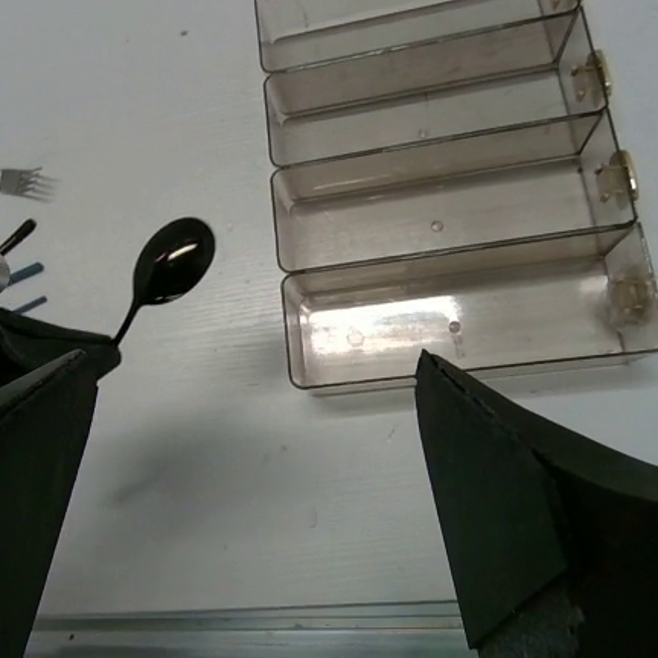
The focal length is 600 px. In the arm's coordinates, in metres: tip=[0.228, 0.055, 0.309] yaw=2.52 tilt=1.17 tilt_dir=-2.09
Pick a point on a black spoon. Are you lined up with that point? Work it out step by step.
Black spoon: pixel (175, 258)
Spot straight below the gripper: (360, 434)
Offset right in the picture: about -0.075 m
Offset up in the picture: about 0.078 m
Picture right, in the arm's axes = (cos(yaw), sin(yaw)) = (cos(2.52), sin(2.52)) = (-0.813, 0.582)
Picture up, in the arm's axes = (-sin(yaw), cos(yaw)) = (-0.582, -0.813)
Move = offset right * picture right + offset up * picture up = -0.075 * (-0.813, 0.582) + 0.078 * (-0.582, -0.813) = (0.016, -0.107) m
Target = tip + move = (0.228, 0.055) + (0.016, -0.107) = (0.244, -0.052) m
Distance to move = sqrt(0.016^2 + (-0.107)^2) = 0.108 m
Lined up (within 0.02 m)? 0.108 >= 0.02, so no
